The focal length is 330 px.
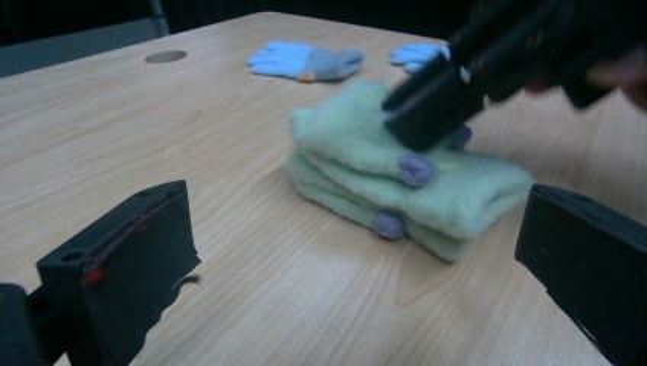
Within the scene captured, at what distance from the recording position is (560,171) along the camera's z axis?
0.686ft

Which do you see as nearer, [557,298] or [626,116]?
[557,298]

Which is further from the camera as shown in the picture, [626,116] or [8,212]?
[626,116]

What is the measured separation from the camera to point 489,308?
0.451ft

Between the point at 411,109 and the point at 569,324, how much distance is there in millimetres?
108

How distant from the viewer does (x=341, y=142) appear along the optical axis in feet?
0.525

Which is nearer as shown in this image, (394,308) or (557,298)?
(557,298)

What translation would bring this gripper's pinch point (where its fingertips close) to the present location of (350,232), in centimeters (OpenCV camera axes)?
(0.4, 1.8, 5.9)

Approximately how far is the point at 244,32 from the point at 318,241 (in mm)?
420

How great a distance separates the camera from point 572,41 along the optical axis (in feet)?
0.345

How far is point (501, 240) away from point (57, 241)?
0.229m

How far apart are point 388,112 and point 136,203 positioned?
13.5 centimetres

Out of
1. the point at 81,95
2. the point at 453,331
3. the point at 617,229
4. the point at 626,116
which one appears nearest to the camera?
the point at 617,229

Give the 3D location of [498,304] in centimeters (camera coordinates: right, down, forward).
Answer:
(7.4, 5.1, 13.9)

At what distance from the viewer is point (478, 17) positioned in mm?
164

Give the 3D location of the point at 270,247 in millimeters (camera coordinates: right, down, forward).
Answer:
(-26, 32, 165)

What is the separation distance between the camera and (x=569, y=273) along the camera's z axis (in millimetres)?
76

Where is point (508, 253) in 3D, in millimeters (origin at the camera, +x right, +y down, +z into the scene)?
(89, 34, 159)

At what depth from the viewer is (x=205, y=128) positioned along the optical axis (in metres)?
0.262

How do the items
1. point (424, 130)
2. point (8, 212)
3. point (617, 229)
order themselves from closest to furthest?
point (617, 229), point (424, 130), point (8, 212)

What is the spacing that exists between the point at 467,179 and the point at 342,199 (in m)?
0.063

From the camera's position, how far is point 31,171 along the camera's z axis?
0.222 m

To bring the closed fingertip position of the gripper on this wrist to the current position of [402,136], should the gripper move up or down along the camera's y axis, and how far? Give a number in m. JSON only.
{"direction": "up", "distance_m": 0.029}

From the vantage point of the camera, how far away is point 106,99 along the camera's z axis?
12.23 inches

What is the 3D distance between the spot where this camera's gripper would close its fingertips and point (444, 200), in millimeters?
52

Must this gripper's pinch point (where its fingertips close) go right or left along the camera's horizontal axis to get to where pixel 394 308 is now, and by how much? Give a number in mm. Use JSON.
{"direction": "right", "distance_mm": 20}

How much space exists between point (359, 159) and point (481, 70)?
6.2cm
